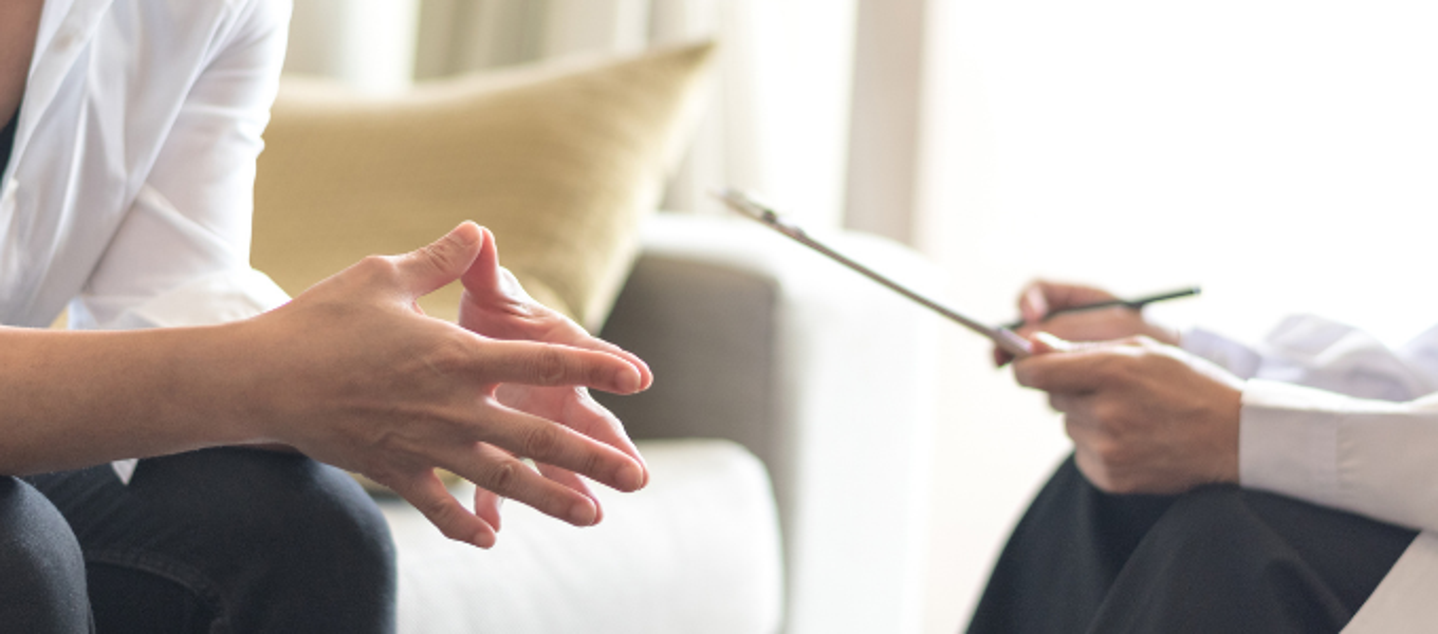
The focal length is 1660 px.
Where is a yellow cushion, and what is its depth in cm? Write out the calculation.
Position in the image: (481, 172)
Edges: (256, 201), (679, 146)
Size in the image = √((679 − 256)² + (201 − 146)²) = 427 px
Physical size ≈ 35.0 cm
Distance = focal length × physical size / size in the image = 1660 × 35.0 / 427 = 136.1 cm
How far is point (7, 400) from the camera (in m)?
0.775
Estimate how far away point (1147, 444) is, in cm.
96.9
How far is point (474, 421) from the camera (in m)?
0.766
